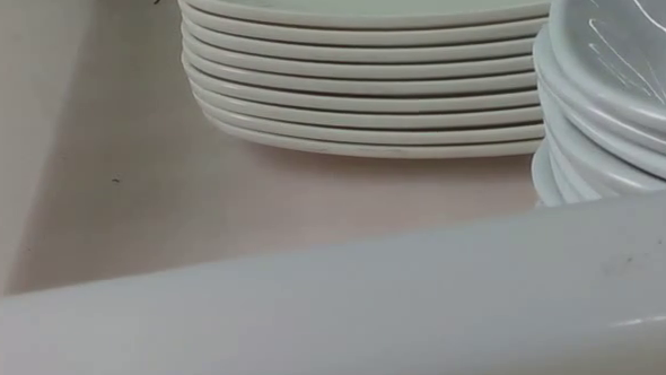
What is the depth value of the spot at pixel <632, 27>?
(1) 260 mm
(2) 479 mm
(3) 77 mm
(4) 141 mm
(1) 260 mm
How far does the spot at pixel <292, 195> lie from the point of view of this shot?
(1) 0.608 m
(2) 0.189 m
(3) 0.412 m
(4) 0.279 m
(3) 0.412 m
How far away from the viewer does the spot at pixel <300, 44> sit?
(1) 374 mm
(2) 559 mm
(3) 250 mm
(1) 374 mm
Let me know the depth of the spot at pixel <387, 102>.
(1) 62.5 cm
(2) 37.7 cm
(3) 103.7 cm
(2) 37.7 cm
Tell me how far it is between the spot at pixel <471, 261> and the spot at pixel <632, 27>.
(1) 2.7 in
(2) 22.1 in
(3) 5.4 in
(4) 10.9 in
(3) 5.4 in
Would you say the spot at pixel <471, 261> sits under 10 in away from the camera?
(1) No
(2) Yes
(2) Yes
